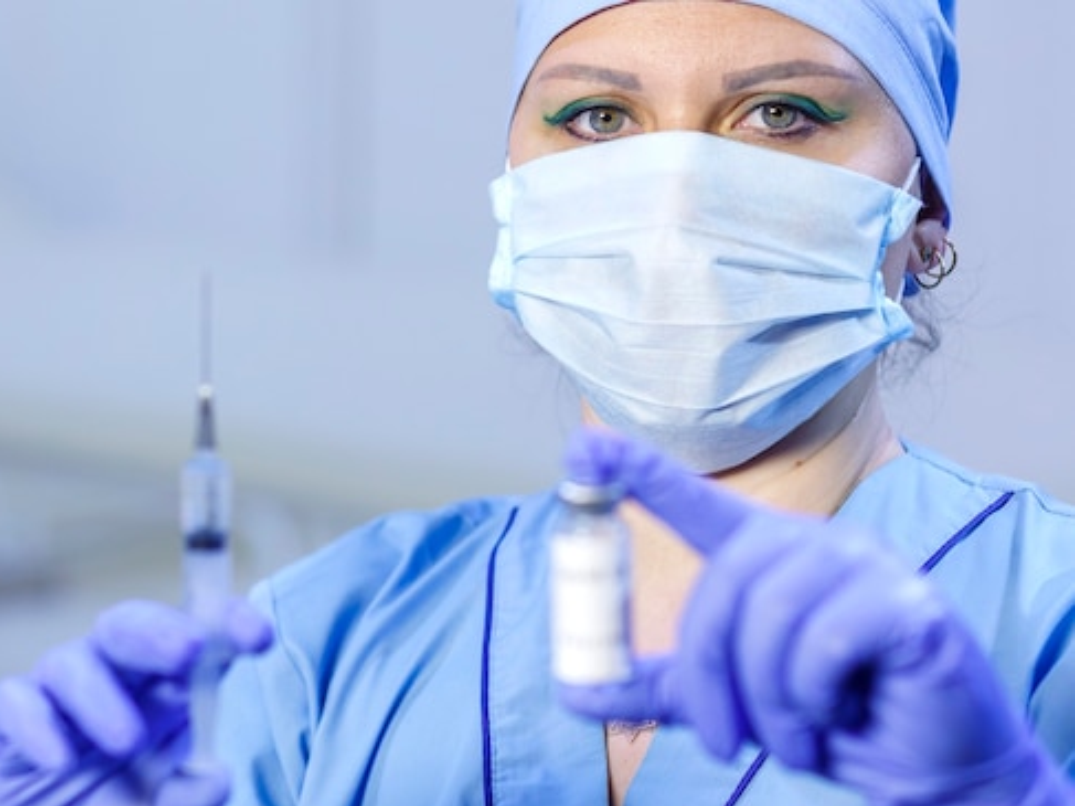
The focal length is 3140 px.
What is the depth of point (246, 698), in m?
1.106
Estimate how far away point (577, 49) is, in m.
1.075
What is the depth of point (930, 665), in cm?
80.9
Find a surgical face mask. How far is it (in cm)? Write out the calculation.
Position in the image: (698, 283)
Edges: (495, 252), (910, 323)
Apparent size = √((910 - 495)² + (323 - 252)²) = 421 px
Real size ≈ 14.0 cm
Depth = focal length × real size / apparent size = 3140 × 14.0 / 421 = 104.4 cm
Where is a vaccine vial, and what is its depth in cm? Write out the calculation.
Position in the image: (590, 586)
Edges: (588, 484), (592, 683)
Apparent size = √((592 - 588)² + (683 - 484)²) = 199 px
Real size ≈ 5.3 cm
Depth = focal length × real size / apparent size = 3140 × 5.3 / 199 = 83.6 cm
